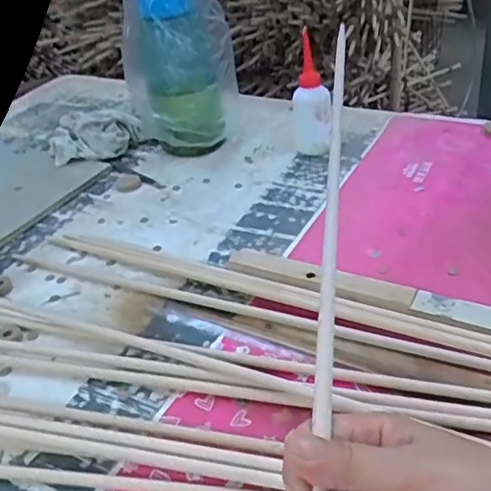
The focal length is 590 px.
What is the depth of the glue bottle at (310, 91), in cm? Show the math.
Endpoints: (305, 25), (305, 155)
Real span: about 18.8 cm
Span in the image = 155 - 25 = 130 px
Distance from the camera = focal length * real span / span in the image = 590 * 18.8 / 130 = 85.3 cm
